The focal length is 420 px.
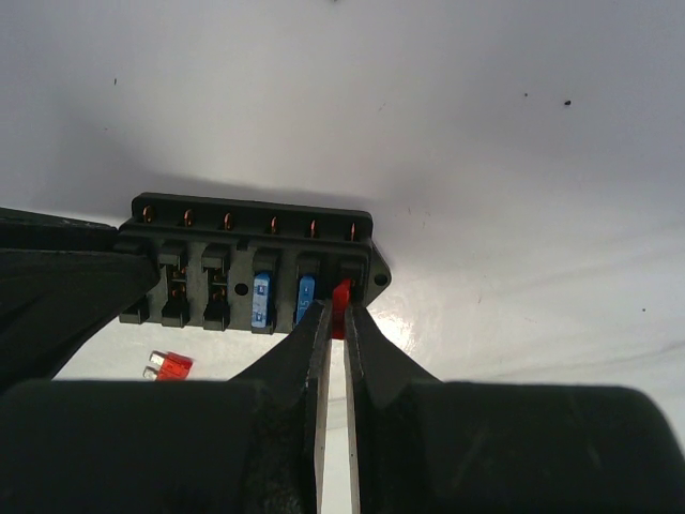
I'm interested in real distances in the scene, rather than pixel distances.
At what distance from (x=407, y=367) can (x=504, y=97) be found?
0.117m

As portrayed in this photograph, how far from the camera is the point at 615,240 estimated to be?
17.7 cm

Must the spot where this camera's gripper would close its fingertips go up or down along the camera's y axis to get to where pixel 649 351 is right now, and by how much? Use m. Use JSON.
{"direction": "down", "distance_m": 0.026}

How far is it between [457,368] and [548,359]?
1.71 inches

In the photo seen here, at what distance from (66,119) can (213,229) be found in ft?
0.228

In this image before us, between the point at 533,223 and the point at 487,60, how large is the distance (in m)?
0.067

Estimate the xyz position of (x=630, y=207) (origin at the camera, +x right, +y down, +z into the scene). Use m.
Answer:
(0.118, -0.022, 0.172)

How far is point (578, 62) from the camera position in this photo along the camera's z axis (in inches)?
5.97

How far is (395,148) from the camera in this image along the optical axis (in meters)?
0.162

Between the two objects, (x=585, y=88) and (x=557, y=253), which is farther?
(x=557, y=253)

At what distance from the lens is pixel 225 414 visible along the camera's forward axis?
32 millimetres

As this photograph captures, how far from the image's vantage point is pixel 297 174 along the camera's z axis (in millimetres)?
165

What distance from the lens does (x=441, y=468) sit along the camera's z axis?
0.029 meters

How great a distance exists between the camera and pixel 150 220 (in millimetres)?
162

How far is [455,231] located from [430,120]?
4.6 cm

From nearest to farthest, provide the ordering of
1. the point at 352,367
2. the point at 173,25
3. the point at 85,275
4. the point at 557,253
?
1. the point at 352,367
2. the point at 85,275
3. the point at 173,25
4. the point at 557,253

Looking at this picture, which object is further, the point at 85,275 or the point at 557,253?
the point at 557,253

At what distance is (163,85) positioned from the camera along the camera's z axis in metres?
0.153

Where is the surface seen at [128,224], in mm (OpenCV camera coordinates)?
(-81, -13, 157)

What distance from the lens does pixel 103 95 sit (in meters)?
0.154

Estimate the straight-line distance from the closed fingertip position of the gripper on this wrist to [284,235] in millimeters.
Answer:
35

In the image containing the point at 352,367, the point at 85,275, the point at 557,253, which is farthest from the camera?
the point at 557,253

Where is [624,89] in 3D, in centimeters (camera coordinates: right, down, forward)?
(10.4, -6.4, 15.5)

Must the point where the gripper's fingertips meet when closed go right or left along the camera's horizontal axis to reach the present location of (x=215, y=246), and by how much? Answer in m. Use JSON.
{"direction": "left", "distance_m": 0.042}

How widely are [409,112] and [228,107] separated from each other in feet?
0.221

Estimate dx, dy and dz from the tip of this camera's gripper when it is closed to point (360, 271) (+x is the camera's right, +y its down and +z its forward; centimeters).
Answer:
(1.1, -1.4, 0.4)

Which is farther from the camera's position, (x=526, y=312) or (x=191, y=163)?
(x=526, y=312)
